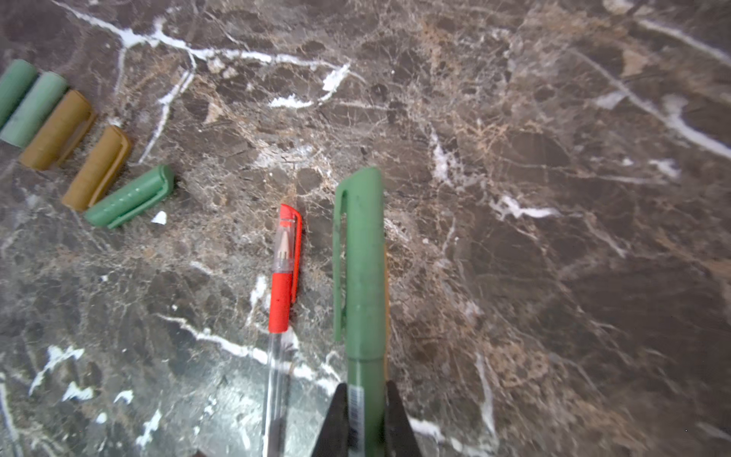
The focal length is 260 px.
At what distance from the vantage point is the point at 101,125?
190 millimetres

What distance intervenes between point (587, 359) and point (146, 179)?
0.262 m

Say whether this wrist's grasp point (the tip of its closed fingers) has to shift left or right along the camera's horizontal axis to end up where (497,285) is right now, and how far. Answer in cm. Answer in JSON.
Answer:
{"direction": "right", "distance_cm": 6.5}

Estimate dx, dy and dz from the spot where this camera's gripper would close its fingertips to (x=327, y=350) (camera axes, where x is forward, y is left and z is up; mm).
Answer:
(45, 24, -10)

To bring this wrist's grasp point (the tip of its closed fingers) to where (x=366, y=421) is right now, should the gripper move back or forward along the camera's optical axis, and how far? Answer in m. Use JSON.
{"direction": "back", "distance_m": 0.020}

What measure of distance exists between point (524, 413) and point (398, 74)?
0.603 ft

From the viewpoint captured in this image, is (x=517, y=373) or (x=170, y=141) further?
(x=170, y=141)

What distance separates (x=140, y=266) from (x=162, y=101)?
0.110 m

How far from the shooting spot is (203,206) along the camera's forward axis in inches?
6.53

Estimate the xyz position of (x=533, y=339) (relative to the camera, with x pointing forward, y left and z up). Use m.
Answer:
(0.125, -0.084, -0.051)

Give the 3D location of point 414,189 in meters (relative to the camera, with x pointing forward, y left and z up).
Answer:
(0.146, -0.030, 0.021)

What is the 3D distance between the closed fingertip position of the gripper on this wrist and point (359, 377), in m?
0.021

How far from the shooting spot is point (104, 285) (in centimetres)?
16.8

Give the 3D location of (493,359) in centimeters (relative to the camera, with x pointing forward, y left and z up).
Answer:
(12.7, -6.5, -6.0)

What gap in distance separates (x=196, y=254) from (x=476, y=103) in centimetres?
19.0

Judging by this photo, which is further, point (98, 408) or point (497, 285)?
point (98, 408)

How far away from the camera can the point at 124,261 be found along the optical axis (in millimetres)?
169

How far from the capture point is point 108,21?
20.6 centimetres

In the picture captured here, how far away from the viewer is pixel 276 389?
0.139 meters

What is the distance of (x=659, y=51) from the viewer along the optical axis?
0.138m

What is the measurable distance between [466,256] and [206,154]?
0.574 ft

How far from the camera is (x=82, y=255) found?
174mm

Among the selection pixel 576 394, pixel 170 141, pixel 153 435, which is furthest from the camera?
pixel 170 141

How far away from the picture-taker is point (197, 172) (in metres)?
0.171

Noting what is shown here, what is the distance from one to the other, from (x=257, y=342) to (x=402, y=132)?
142mm

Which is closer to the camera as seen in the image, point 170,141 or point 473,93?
point 473,93

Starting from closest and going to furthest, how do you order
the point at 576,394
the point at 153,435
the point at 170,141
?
the point at 576,394 → the point at 153,435 → the point at 170,141
